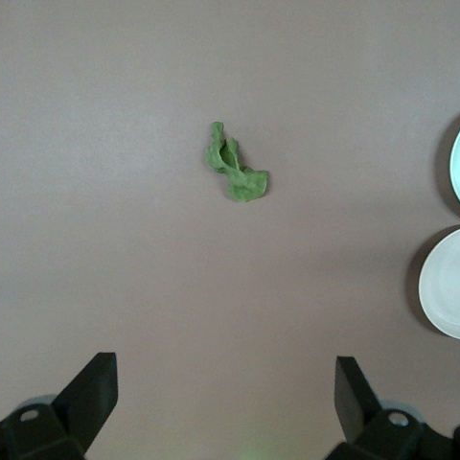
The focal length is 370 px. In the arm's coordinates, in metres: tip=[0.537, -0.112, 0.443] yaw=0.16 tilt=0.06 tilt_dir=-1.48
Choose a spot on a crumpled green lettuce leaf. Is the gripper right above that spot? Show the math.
Crumpled green lettuce leaf: at (236, 172)
Going straight down, the gripper lands at: (245, 232)
Gap right in the picture: about -0.010 m
Gap up in the picture: about 0.096 m
Picture right, in the arm's axes = (cos(yaw), sin(yaw)) = (cos(0.16), sin(0.16)) = (0.987, 0.159)
Picture up, in the arm's axes = (-sin(yaw), cos(yaw)) = (-0.159, 0.987)
Move = gap right * picture right + gap up * picture up = -0.010 * (0.987, 0.159) + 0.096 * (-0.159, 0.987) = (-0.025, 0.093) m
Goal = tip + move = (0.537, -0.112) + (-0.025, 0.093) = (0.512, -0.019) m
Distance to move = sqrt((-0.025)^2 + 0.093^2) = 0.096 m
Lined up (within 0.02 m)? 0.096 >= 0.02, so no
